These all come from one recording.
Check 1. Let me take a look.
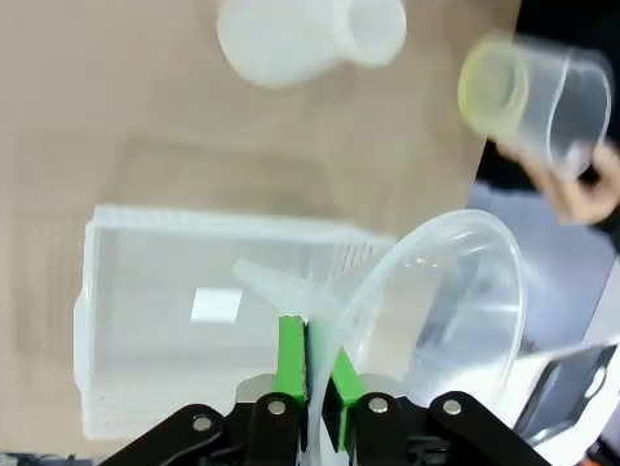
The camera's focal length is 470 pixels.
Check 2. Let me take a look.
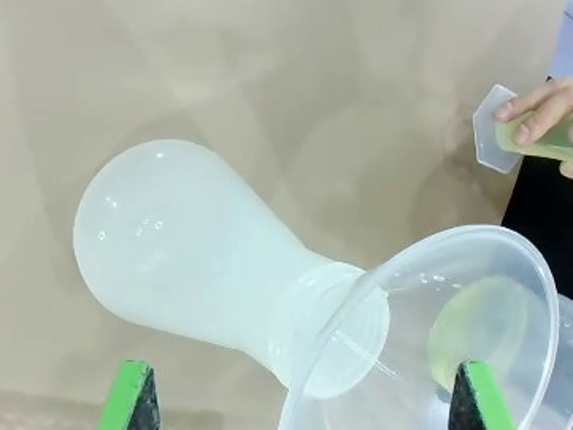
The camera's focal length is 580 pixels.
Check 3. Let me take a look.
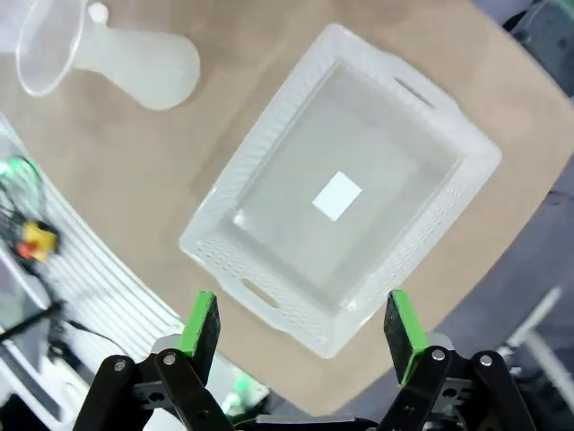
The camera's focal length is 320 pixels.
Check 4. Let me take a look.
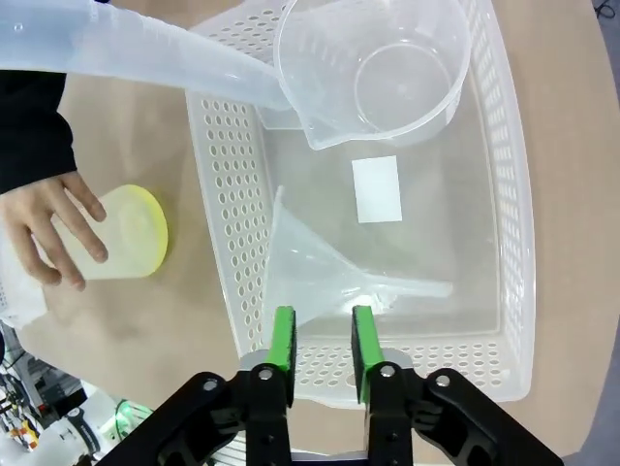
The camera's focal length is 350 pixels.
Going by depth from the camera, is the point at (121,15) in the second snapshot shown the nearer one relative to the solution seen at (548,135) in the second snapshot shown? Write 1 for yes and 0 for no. 1
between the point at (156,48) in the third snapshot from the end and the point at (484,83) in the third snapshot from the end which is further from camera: the point at (484,83) in the third snapshot from the end
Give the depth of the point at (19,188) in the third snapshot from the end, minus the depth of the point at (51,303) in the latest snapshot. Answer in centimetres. -25.6 centimetres
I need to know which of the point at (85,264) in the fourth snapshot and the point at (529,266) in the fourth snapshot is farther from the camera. the point at (85,264) in the fourth snapshot
